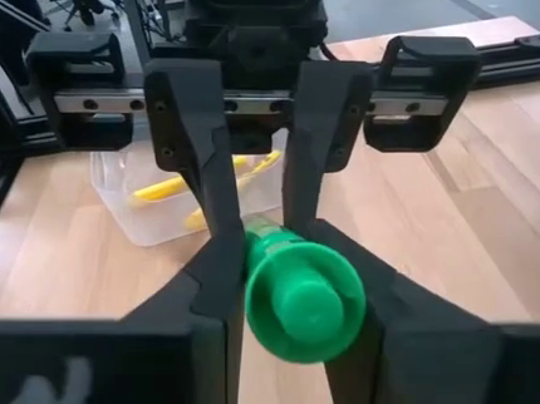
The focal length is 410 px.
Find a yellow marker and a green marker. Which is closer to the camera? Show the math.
Yellow marker: at (194, 222), depth ≈ 41.7 cm
Green marker: at (305, 296), depth ≈ 6.4 cm
Comparison: 6.4 < 41.7
Closer: green marker
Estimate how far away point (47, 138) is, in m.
0.57
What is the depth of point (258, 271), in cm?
7.1
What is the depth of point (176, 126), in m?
0.17
